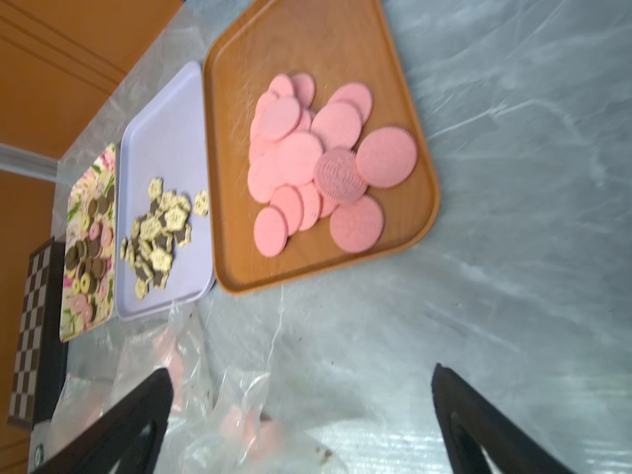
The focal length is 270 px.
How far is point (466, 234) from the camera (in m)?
0.170
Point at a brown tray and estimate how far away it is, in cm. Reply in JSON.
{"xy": [328, 38], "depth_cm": 25.6}
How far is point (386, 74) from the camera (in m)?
0.215
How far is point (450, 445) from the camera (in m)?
0.085
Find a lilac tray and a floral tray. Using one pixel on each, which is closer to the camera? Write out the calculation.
Lilac tray: pixel (164, 135), depth: about 40.5 cm
Floral tray: pixel (91, 219), depth: about 50.3 cm
Compare the depths: 40.5 < 50.3
Closer: lilac tray
